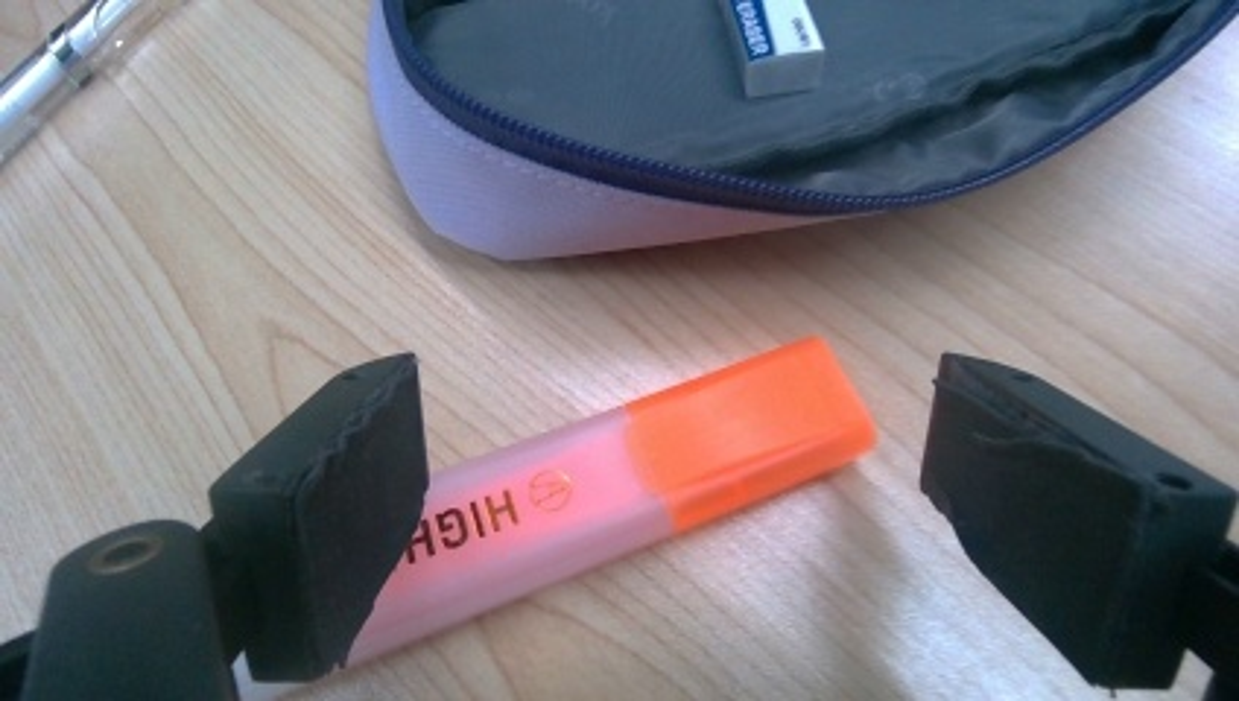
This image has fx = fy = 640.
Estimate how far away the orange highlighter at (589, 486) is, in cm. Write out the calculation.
True size ≈ 2.4 cm
Opposite edges: (565, 427), (618, 557)
Size in the image = √((618 - 565)² + (557 - 427)²) = 140 px
Distance from the camera = focal length × true size / size in the image = 640 × 2.4 / 140 = 11.0 cm
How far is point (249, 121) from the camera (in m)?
0.17
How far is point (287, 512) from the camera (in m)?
0.06
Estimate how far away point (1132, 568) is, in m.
0.06
